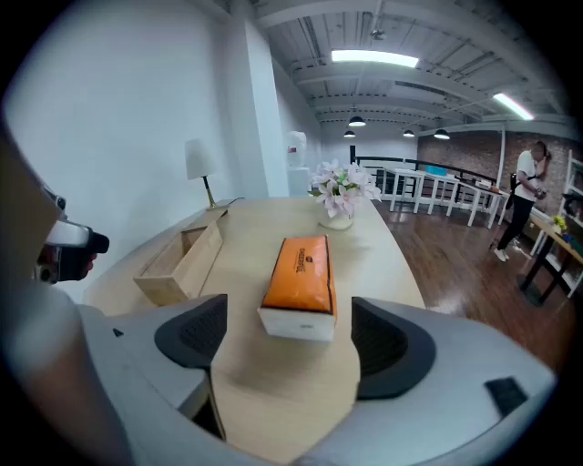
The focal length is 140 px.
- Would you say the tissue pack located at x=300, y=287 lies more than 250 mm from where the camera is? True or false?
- false
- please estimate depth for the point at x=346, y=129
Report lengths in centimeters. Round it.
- 396 cm
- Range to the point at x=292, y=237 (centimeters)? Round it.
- 40 cm
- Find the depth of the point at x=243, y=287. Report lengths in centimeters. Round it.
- 26 cm
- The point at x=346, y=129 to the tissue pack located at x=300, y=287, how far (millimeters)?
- 5606 mm
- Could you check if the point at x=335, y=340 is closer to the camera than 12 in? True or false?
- true
